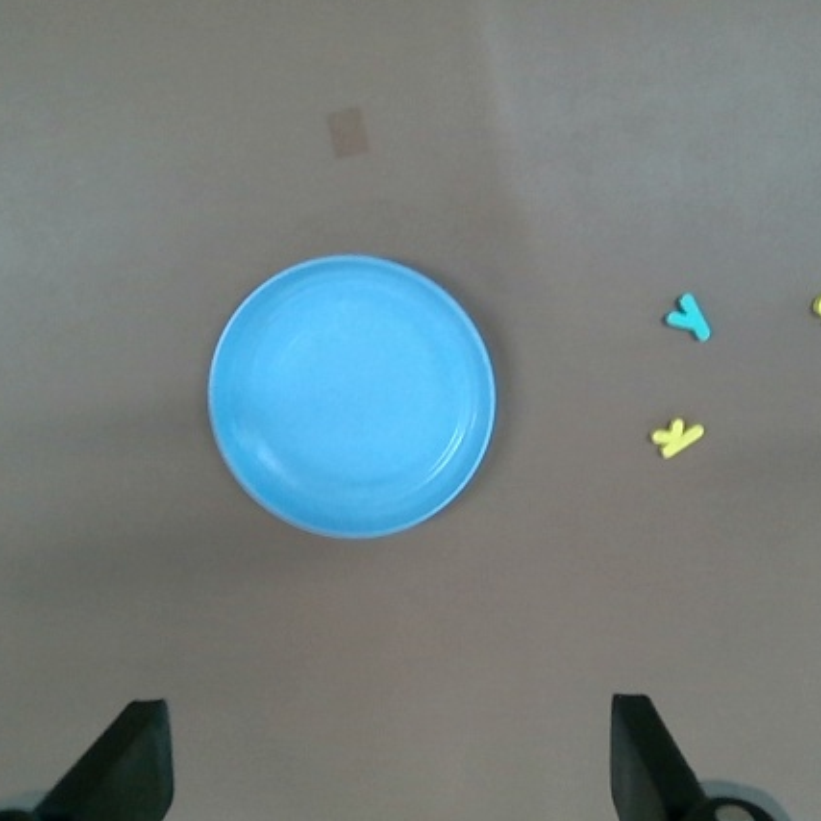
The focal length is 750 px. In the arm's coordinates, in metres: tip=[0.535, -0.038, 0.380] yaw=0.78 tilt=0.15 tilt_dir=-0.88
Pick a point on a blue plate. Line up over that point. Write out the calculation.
Blue plate: at (354, 397)
Going straight down, the gripper lands at: (432, 390)
Gap right in the picture ≈ -0.056 m
Gap up in the picture ≈ -0.004 m
Picture right, in the arm's axes = (cos(yaw), sin(yaw)) = (cos(0.78), sin(0.78)) = (0.711, 0.703)
Picture up, in the arm's axes = (-sin(yaw), cos(yaw)) = (-0.703, 0.711)
Move = gap right × picture right + gap up × picture up = -0.056 × (0.711, 0.703) + (-0.004) × (-0.703, 0.711) = (-0.037, -0.042) m
Goal = tip + move = (0.535, -0.038) + (-0.037, -0.042) = (0.498, -0.080) m
Length of the move = √((-0.037)² + (-0.042)²) = 0.056 m
Lined up before the move (within 0.02 m)? 0.056 ≥ 0.02, so no
